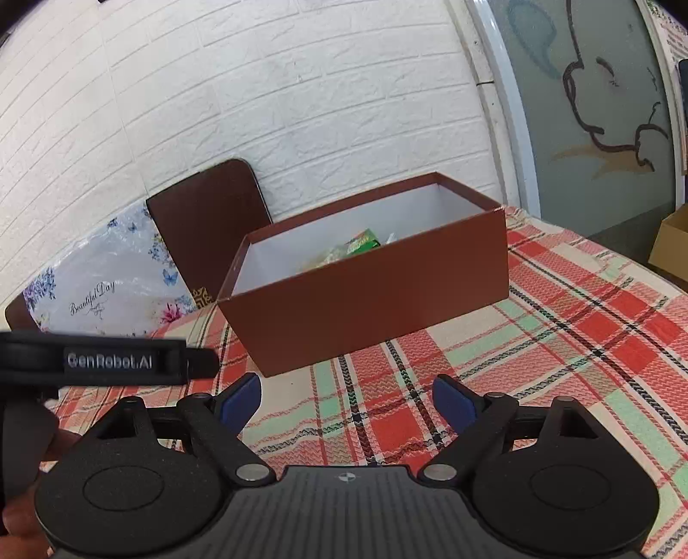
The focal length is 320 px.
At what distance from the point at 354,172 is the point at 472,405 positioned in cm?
55.2

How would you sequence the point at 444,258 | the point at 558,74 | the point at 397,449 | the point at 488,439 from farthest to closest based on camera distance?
the point at 558,74, the point at 444,258, the point at 397,449, the point at 488,439

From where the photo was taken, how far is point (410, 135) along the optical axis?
1.820 feet

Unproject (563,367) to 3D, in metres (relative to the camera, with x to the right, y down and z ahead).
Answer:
(0.170, 0.053, 0.208)

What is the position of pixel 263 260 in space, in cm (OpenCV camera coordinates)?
(-12.5, -5.9, 45.2)

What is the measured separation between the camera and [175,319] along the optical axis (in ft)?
1.961

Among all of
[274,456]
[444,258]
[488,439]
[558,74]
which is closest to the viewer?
[488,439]

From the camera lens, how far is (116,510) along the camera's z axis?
3.5 centimetres

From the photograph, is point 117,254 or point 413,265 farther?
point 117,254

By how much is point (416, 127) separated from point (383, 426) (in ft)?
1.801

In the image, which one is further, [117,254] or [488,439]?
[117,254]

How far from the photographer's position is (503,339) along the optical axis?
0.269 metres

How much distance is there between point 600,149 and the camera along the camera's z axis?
58.9 centimetres

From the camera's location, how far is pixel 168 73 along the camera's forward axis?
1.362 feet

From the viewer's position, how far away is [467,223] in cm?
26.8

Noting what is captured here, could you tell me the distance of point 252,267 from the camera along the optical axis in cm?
41.2

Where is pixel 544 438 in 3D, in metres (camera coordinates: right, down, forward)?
(0.048, 0.034, 0.062)

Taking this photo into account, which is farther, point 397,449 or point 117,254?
point 117,254

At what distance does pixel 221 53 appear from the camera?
1.384 ft

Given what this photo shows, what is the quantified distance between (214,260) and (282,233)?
20.7cm

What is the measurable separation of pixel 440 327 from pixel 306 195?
38.0 cm

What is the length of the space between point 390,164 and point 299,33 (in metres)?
0.322

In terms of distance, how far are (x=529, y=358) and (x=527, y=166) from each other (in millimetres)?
534
